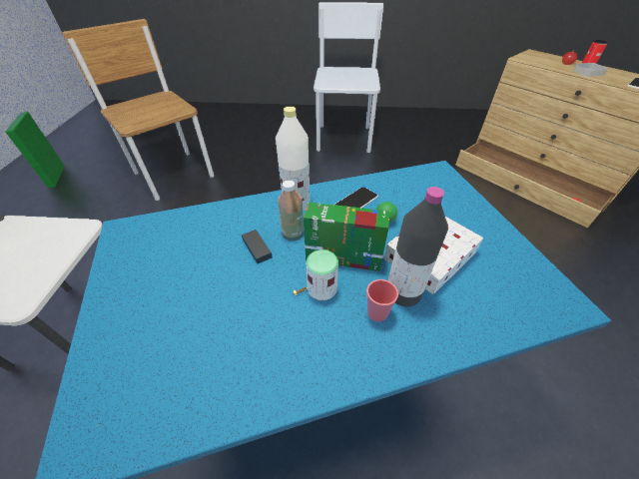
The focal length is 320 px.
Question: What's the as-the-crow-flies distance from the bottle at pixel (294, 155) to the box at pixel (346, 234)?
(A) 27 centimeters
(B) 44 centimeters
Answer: (A)

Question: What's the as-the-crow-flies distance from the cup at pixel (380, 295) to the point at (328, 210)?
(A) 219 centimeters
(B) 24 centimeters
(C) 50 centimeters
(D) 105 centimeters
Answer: (B)

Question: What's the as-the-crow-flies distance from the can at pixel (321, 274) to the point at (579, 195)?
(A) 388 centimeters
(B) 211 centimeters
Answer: (B)

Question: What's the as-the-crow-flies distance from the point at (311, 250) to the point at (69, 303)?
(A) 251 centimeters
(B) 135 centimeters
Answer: (B)

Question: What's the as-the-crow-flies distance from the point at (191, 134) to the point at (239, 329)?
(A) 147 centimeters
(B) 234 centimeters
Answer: (B)

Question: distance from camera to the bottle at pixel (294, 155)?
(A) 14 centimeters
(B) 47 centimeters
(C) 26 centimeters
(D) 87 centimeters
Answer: (D)

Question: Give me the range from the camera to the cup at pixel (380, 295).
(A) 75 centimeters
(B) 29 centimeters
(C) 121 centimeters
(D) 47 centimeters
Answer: (A)

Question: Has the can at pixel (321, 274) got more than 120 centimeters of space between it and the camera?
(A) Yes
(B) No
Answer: (B)

